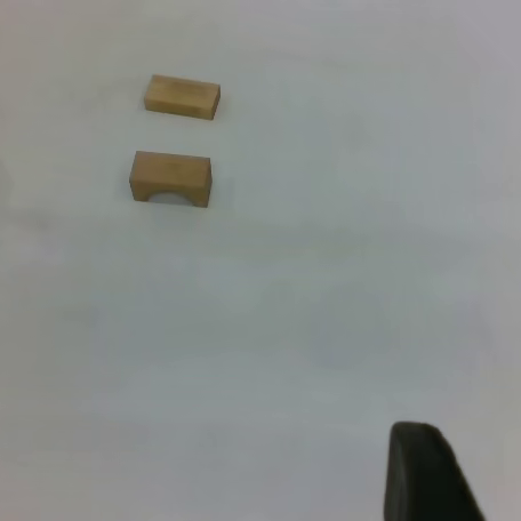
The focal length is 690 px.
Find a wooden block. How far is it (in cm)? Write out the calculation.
Location: (173, 96)
Edge pixels: (146, 91), (217, 102)
Span in pixels = √((217 − 146)² + (102 − 91)²) = 72 px
Real span ≈ 6.2 cm
Distance from the camera = focal length × real span / span in pixels = 690 × 6.2 / 72 = 59.4 cm
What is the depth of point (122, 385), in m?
0.488
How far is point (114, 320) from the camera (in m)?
0.512
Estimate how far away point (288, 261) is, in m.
0.535
